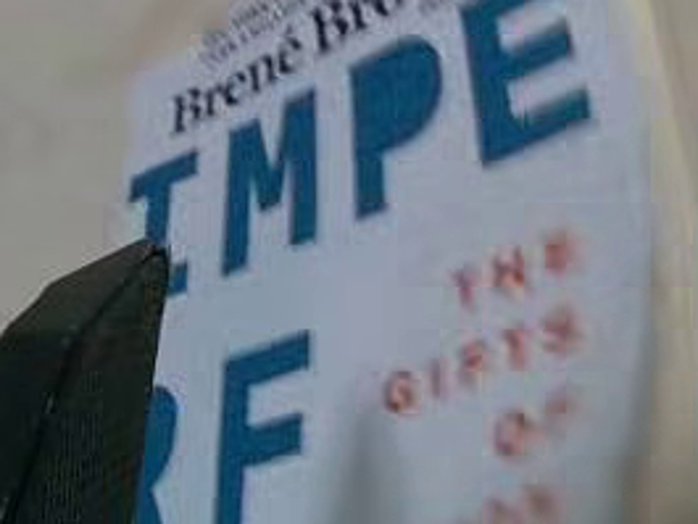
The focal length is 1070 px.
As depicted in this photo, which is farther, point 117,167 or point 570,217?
point 117,167

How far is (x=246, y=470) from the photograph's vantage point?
0.216 metres

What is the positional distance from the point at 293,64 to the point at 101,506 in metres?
0.187

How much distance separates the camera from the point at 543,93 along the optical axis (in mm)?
221

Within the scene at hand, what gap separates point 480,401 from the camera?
197 millimetres

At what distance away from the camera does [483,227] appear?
21.4cm

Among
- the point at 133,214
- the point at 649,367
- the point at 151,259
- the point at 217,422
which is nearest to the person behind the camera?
the point at 151,259

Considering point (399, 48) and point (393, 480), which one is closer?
point (393, 480)

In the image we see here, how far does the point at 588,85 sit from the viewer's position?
21.7 cm

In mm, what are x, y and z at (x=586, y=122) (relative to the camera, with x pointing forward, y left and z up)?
(213, -48, 28)

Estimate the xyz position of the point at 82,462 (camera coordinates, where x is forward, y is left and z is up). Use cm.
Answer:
(8.5, 2.0, -1.5)

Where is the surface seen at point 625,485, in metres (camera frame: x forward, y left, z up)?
(0.177, -0.046, -0.036)

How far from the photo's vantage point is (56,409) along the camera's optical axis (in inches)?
3.18

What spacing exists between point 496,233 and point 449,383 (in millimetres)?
32

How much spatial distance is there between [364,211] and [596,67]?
5.8 centimetres

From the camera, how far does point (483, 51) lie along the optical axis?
23.5 centimetres

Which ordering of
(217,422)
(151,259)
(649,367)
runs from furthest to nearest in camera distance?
(217,422) > (649,367) > (151,259)

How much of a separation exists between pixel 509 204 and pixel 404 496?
60 millimetres

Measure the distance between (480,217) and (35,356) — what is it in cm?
14.2

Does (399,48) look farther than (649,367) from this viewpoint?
Yes

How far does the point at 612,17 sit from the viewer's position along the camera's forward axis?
0.222 meters

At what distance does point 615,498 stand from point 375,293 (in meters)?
0.066

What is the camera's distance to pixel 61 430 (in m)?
0.081
